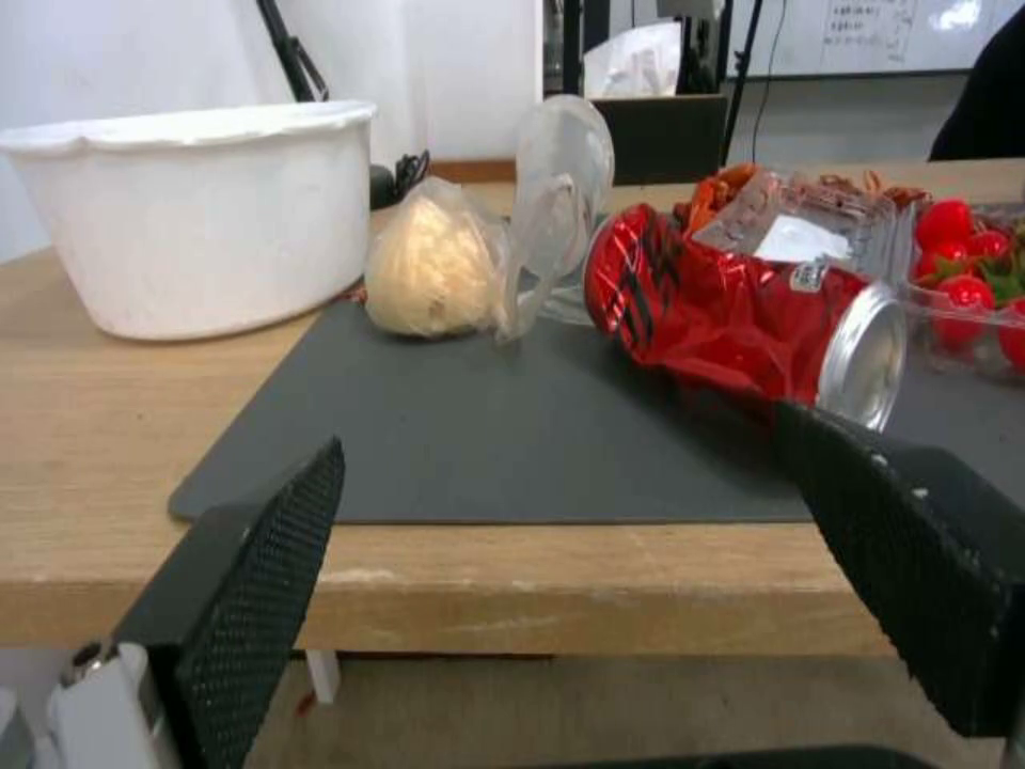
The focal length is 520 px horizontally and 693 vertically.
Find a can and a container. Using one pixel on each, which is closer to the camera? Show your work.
Can: at (809, 332), depth ≈ 18.7 cm
Container: at (208, 222), depth ≈ 30.1 cm
Depths: 18.7 < 30.1
Answer: can
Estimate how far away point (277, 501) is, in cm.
9.0
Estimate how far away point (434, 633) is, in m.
0.187
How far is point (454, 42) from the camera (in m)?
0.670
